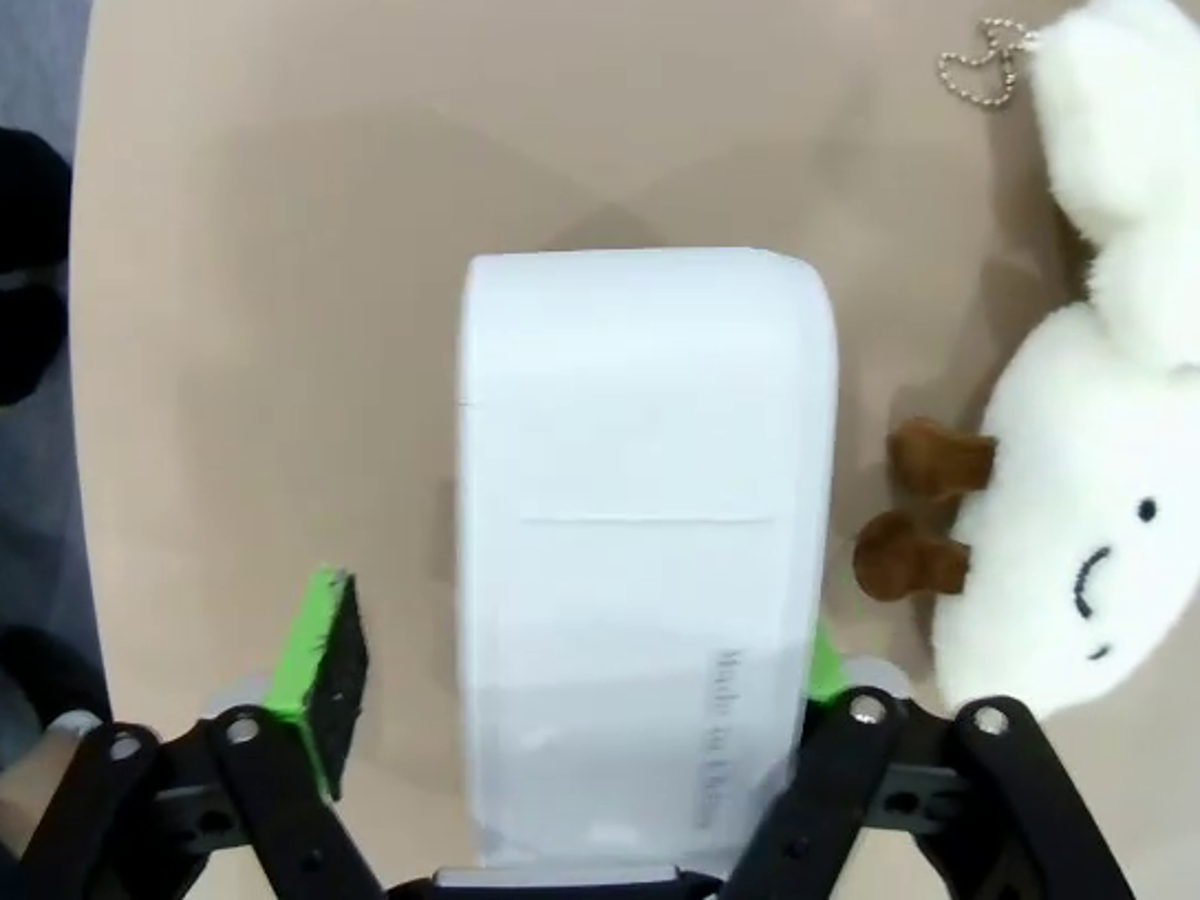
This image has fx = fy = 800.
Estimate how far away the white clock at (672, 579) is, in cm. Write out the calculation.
True span ≈ 4.7 cm
Opposite edges: (458, 564), (819, 590)
Span in pixels = sqrt((819 - 458)^2 + (590 - 564)^2) = 362 px
Depth = focal length * true span / span in pixels = 800 * 4.7 / 362 = 10.4 cm
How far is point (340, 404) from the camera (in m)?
0.168
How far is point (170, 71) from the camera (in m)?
0.157
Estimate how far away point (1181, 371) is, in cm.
13.2
